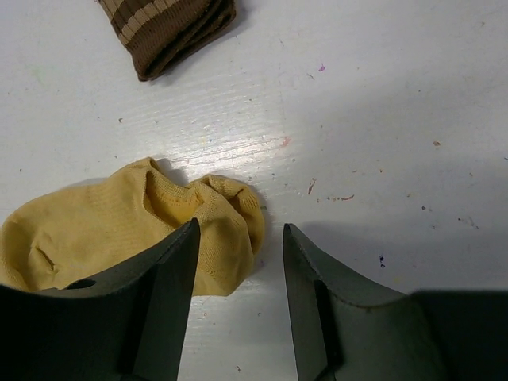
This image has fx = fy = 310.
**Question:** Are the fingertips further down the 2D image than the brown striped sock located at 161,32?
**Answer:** Yes.

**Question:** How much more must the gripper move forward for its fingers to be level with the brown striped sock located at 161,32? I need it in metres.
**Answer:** 0.089 m from the fingertips.

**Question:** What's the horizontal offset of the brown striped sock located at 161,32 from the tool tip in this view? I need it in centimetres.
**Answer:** 4.4 cm left to line up with the brown striped sock located at 161,32.

